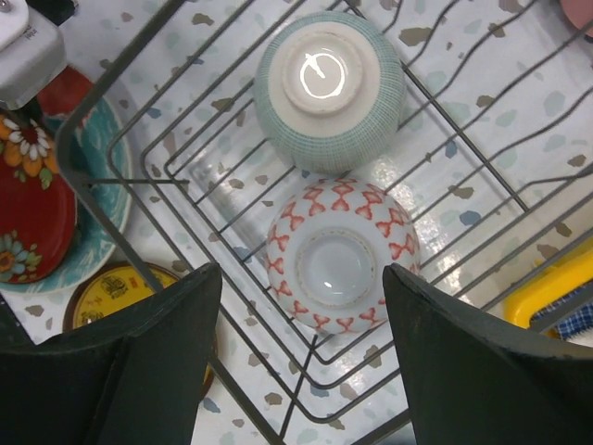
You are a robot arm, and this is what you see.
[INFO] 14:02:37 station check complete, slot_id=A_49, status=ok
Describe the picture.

Seen from above between two dark gripper fingers, two upturned bowls sit in a wire rack on a pebble-patterned surface, with colourful floral dishes to the left and something yellow to the right.

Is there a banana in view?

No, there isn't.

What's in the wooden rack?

The rack is made of metal wire, not wood, and it holds two upside-down bowls.

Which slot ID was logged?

The logged slot ID is A_49.

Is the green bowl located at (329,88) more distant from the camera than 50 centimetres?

No

